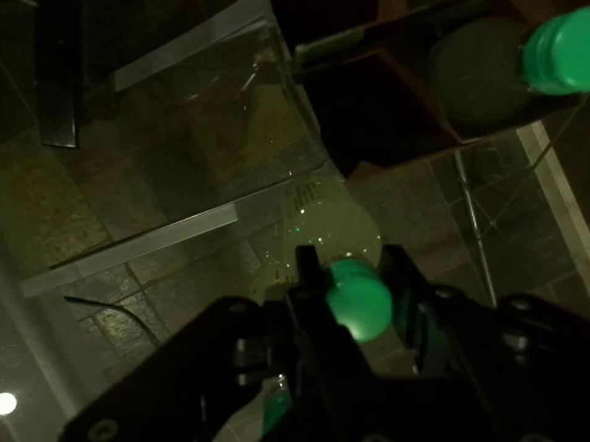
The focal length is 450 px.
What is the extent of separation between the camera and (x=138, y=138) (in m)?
1.035

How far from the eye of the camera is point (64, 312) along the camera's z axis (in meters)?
0.361

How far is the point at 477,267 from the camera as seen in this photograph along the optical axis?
1.143m

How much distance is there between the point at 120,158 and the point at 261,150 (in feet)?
1.093

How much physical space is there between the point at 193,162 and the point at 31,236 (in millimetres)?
731

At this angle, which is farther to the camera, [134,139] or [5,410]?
[134,139]

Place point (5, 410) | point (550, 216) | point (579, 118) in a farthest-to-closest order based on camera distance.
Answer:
point (550, 216) > point (579, 118) > point (5, 410)

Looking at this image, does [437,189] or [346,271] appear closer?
[346,271]

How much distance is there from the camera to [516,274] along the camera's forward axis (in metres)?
1.149

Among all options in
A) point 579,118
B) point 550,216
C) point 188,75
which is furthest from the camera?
point 550,216

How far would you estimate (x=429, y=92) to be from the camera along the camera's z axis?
206 millimetres

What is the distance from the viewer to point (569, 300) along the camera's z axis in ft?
3.854

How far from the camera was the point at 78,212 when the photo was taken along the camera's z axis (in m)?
1.075

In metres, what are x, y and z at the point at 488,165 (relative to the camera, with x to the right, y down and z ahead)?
(0.449, -0.129, 1.076)

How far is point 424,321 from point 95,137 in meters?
1.052

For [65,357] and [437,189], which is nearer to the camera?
[65,357]

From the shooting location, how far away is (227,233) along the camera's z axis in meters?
1.104

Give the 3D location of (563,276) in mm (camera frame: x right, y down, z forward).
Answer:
(662, 138, 1155)

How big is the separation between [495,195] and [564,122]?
0.753 feet

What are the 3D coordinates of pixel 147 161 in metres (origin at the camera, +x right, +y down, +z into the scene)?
(-0.351, -0.142, 1.051)

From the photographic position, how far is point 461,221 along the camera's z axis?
3.645ft

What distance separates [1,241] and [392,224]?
897 millimetres

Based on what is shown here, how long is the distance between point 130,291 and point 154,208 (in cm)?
23.1
